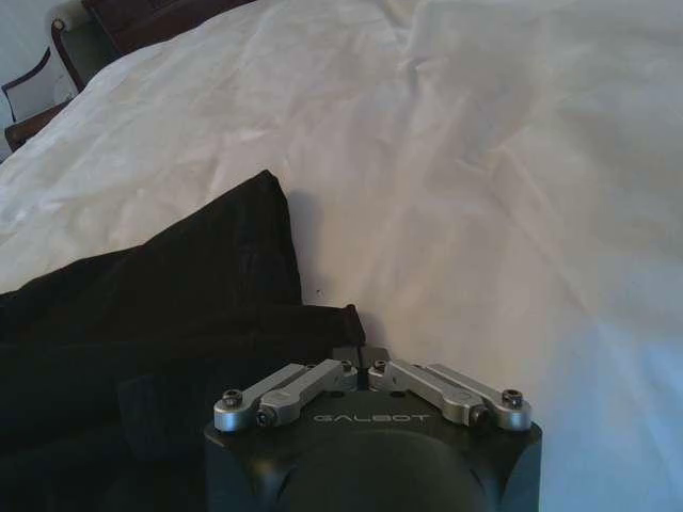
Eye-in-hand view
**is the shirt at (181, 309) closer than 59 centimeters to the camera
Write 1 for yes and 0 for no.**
1

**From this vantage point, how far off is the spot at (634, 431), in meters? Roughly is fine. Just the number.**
0.15

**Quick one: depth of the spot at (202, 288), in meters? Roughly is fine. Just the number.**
0.29

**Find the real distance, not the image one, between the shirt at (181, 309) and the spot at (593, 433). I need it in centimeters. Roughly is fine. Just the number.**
24

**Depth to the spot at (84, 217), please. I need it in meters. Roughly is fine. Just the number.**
0.49

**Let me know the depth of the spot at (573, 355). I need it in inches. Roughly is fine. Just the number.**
7

